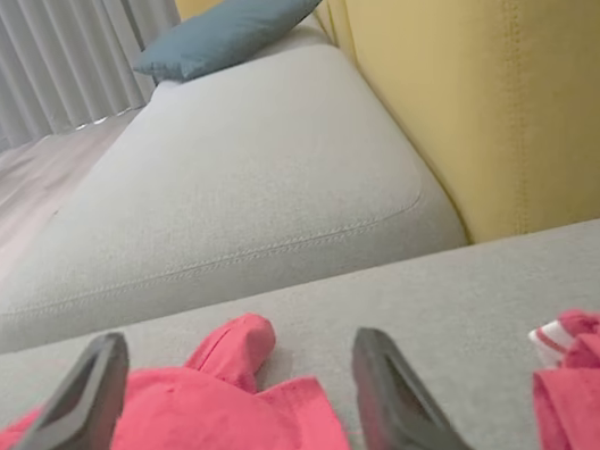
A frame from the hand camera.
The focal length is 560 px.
Q1. From the camera, how far is the point at (x=365, y=253)? Reply in plain English.
A1. I'd say 57.1 cm.

Q2. Where along the depth axis is the point at (x=117, y=368), counting from the camera? Reply in plain English.
A2. Looks like 9.4 cm.

Q3. Camera distance of the point at (x=46, y=48)? Reply in plain English.
A3. About 356.0 cm.

Q4. How far off is the point at (x=523, y=175) from whoever took this picture? Reply in plain English.
A4. Estimated at 51.2 cm.

Q5. From the viewpoint of this shot, is the point at (x=217, y=136) under 39 cm away? Yes or no?
A5. No.

Q6. What's the camera's distance to the point at (x=200, y=59)? Reply in plain English.
A6. Looks like 157.6 cm.

Q7. How far back from the lens is the point at (x=260, y=14)? Reply in plain English.
A7. Looks like 166.2 cm.

Q8. Distance of the point at (x=217, y=136) relative to the point at (x=523, y=175)? Reply in plain English.
A8. They're about 49.8 cm apart.

